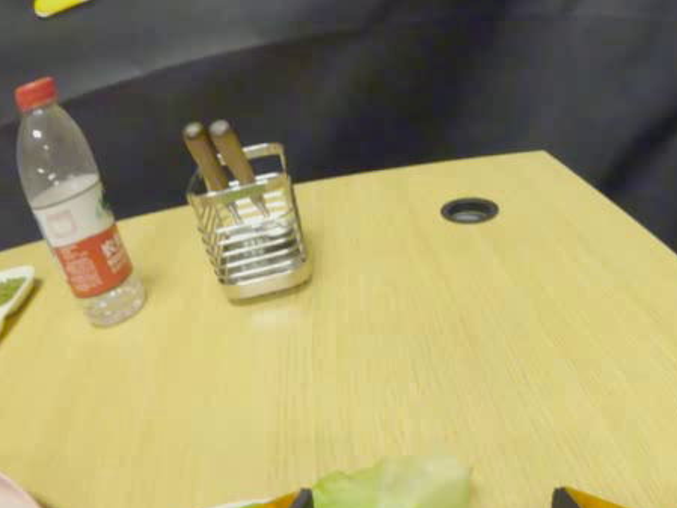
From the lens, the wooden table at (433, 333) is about 323 mm away.
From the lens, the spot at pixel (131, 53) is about 629 mm away.
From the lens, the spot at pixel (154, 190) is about 740 mm away.
